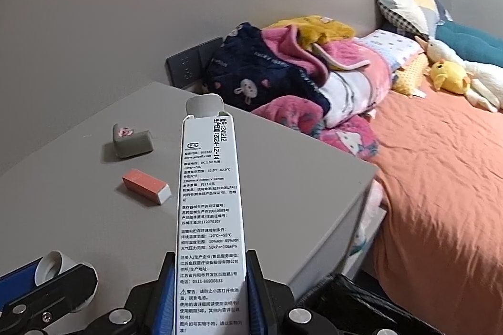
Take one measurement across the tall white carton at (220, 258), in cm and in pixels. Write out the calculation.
Physical span ≈ 2.6 cm
Edge pixels: (176, 258), (245, 258)
Span in the image = 245 − 176 = 69 px
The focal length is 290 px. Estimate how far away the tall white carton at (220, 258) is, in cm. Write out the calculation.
Depth = focal length × physical span ÷ span in the image = 290 × 2.6 ÷ 69 = 10.9 cm
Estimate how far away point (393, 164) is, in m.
0.69
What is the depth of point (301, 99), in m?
0.49
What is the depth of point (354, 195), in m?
0.30
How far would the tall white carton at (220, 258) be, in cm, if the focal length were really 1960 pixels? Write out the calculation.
Depth = focal length × physical span ÷ span in the image = 1960 × 2.6 ÷ 69 = 73.9 cm
